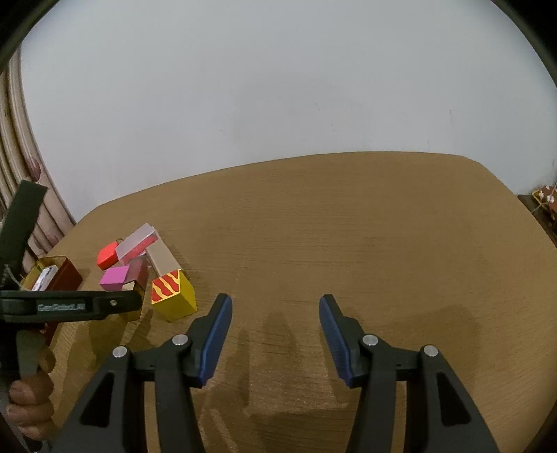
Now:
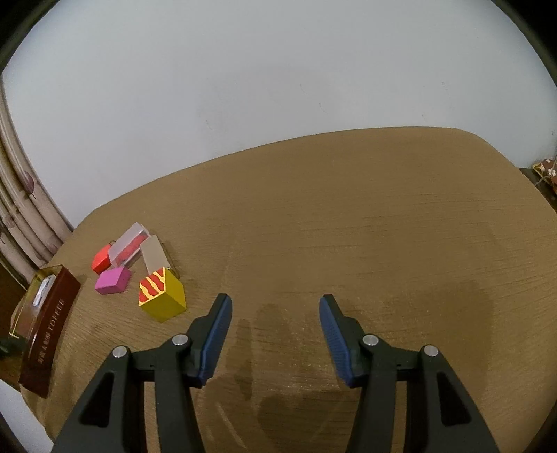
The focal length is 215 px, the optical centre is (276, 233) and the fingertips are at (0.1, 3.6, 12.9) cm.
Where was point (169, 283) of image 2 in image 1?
[183, 285]
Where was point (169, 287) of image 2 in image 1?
[183, 288]
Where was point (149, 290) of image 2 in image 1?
[163, 290]
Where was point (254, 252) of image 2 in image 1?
[266, 261]
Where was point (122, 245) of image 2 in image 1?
[130, 243]
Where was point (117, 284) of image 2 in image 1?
[124, 282]
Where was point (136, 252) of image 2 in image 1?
[145, 252]
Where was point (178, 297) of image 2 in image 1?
[190, 299]
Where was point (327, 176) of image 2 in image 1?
[336, 194]
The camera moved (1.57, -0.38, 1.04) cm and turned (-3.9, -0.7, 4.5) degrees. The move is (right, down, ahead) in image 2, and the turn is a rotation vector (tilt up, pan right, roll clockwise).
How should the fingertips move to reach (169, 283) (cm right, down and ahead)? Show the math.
Same point in image 1: (183, 285)
Lens distortion: too large to triangulate
Estimated depth: about 17.8 cm
Right of the camera: about -9.9 cm
Down from the camera: about 4.7 cm
From the fingertips = (right, down, depth) - fingertips = (-9.9, 4.7, 17.8) - (0.1, 3.6, 12.9) = (-10.0, 1.1, 4.9) cm
Between the fingers? no
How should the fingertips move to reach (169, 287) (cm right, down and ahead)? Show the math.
Same point in image 1: (183, 288)
Lens distortion: too large to triangulate
Estimated depth: about 17.4 cm
Right of the camera: about -9.8 cm
Down from the camera: about 4.9 cm
From the fingertips = (right, down, depth) - fingertips = (-9.8, 4.9, 17.4) - (0.1, 3.6, 12.9) = (-9.9, 1.3, 4.5) cm
Between the fingers? no
